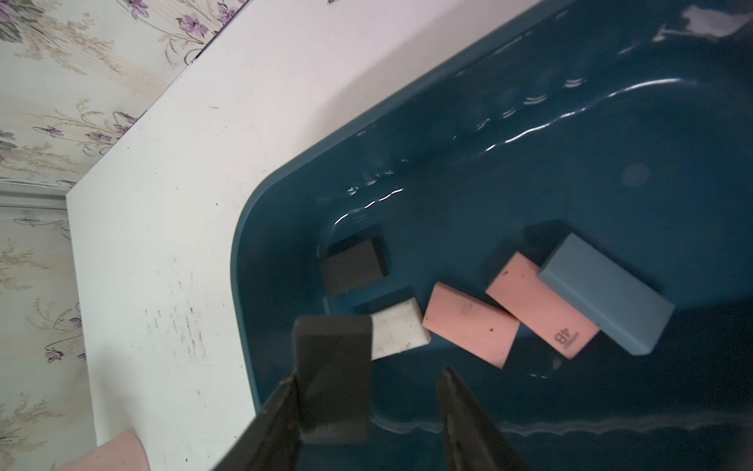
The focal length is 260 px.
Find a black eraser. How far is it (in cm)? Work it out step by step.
Position in the image: (330, 339)
Opposite edges: (332, 315), (333, 444)
Apparent span = √((333 − 332)² + (444 − 315)²) = 129 px
True span ≈ 3.9 cm
Depth = focal length × true span ÷ apparent span = 260 × 3.9 ÷ 129 = 7.9 cm
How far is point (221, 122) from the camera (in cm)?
25.2
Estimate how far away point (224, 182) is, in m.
0.249
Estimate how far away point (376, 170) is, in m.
0.142
